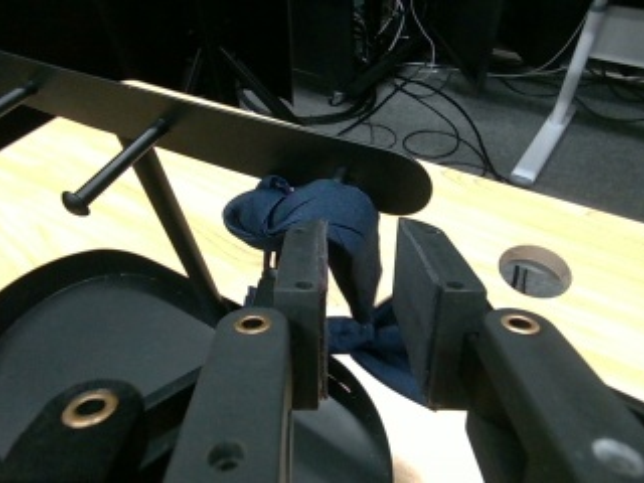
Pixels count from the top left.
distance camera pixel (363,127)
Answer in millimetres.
1564 mm.
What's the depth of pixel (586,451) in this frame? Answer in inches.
1.8 in.
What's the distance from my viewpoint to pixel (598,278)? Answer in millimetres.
306 mm.
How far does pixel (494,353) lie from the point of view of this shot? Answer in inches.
2.6 in.
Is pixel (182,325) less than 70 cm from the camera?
Yep.
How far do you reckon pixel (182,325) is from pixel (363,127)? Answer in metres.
1.362 m.
